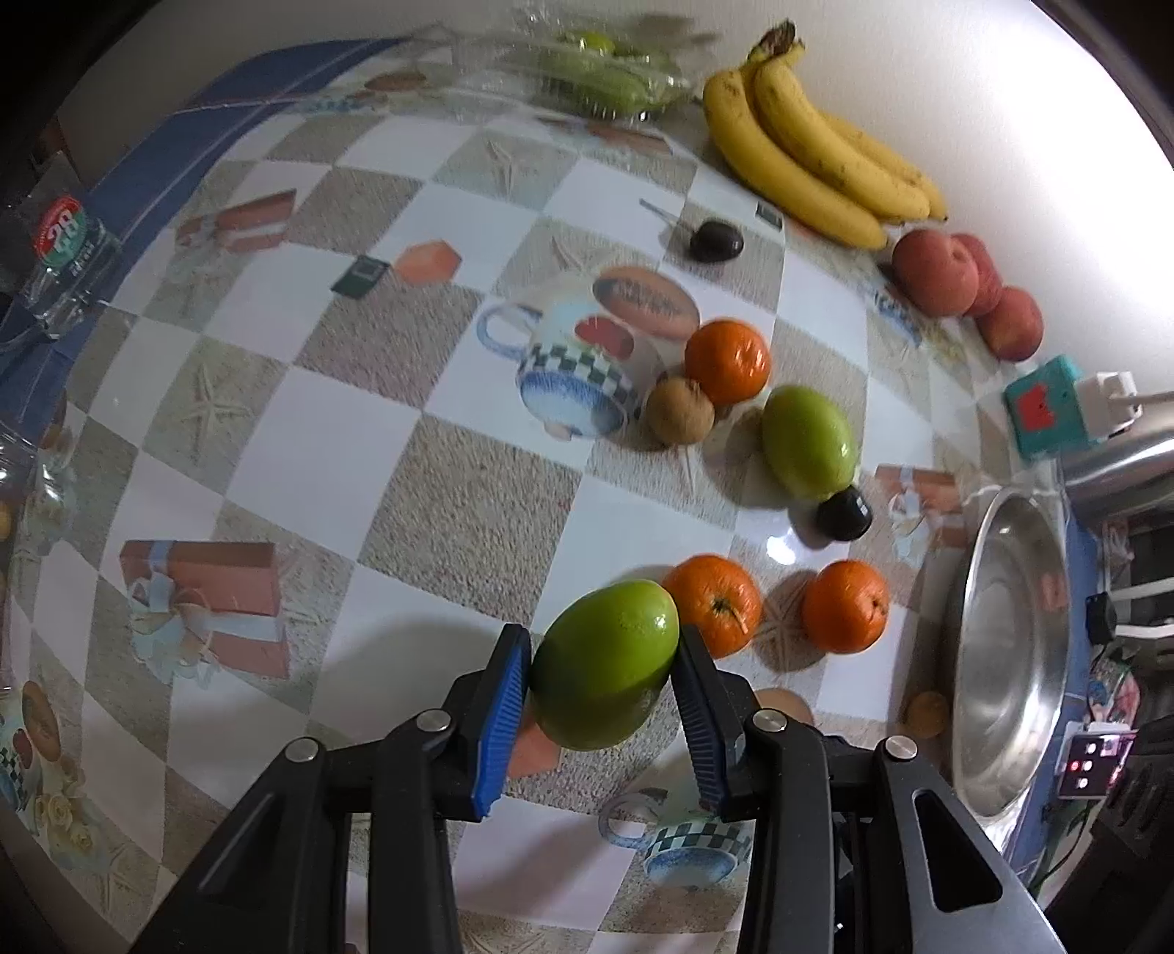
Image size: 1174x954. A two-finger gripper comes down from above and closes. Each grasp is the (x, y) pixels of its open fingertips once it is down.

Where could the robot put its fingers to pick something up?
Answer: [[828, 538], [828, 676]]

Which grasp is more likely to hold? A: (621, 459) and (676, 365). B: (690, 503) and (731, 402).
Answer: A

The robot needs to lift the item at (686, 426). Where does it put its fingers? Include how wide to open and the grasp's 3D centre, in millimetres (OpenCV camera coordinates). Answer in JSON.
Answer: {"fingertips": [[613, 390], [729, 447]], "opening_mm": 52, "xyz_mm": [31, -38, 173]}

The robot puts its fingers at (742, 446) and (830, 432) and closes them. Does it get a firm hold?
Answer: Yes

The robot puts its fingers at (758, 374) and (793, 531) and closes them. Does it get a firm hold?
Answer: Yes

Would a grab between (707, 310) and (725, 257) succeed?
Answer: No

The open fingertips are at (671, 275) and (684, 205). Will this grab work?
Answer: No

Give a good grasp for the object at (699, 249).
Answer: [[673, 228], [748, 276]]

